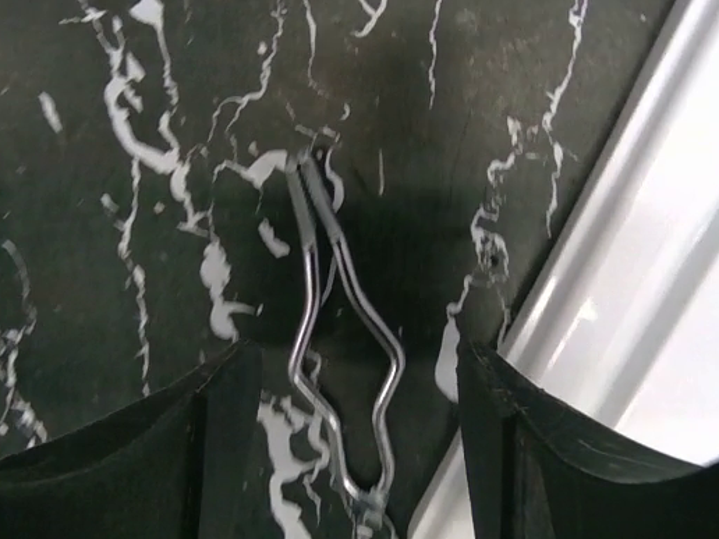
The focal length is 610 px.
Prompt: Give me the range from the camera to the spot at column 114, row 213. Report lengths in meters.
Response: 0.175 m

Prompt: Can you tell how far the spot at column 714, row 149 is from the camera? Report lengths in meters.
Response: 0.146 m

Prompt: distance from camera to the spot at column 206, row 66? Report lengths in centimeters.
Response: 16.2 cm

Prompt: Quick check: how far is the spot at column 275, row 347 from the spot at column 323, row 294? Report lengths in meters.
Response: 0.023 m

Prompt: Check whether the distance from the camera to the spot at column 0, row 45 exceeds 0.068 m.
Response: yes

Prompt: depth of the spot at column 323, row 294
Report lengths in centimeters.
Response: 17.7 cm

